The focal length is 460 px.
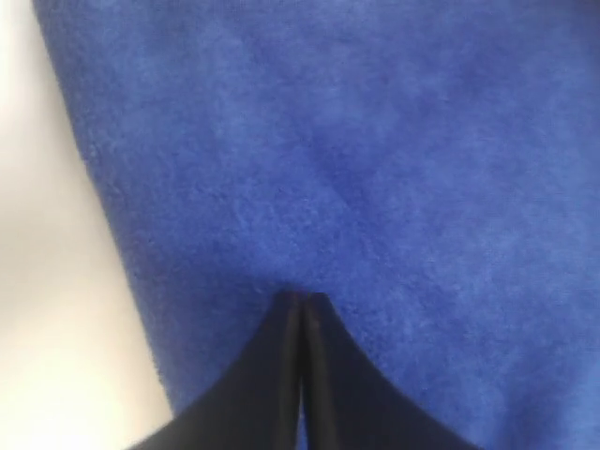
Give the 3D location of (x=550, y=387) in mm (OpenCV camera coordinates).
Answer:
(65, 47, 121)

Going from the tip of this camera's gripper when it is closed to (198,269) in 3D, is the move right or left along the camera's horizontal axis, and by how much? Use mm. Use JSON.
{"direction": "left", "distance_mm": 24}

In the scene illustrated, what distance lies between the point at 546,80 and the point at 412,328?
76 mm

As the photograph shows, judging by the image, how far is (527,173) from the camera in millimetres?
125

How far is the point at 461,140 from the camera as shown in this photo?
12.3 centimetres

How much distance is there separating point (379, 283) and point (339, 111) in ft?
0.15

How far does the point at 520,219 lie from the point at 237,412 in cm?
9.2

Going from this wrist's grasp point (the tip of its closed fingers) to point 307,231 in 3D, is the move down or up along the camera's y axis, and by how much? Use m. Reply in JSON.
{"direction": "up", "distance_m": 0.025}

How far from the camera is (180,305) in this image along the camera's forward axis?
11.5 centimetres

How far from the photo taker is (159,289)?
0.12 m

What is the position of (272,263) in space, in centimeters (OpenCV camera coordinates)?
(-0.7, 1.5, 11.6)

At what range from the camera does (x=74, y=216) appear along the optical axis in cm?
12.0

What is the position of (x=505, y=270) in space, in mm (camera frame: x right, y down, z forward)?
(54, 17, 121)

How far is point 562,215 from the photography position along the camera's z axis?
4.88 inches

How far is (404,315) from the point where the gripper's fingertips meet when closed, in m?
0.03

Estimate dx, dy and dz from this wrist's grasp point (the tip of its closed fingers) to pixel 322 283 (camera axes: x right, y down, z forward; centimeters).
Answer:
(0.6, -1.2, -0.3)

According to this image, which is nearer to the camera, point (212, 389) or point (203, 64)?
point (212, 389)

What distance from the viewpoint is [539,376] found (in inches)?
4.77

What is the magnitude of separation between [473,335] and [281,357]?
60mm

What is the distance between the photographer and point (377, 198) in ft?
0.39

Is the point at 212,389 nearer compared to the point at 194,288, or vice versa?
the point at 212,389

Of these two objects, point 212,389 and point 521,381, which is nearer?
point 212,389

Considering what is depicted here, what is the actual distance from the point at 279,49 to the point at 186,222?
0.05 metres

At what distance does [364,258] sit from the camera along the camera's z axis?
11.8 centimetres
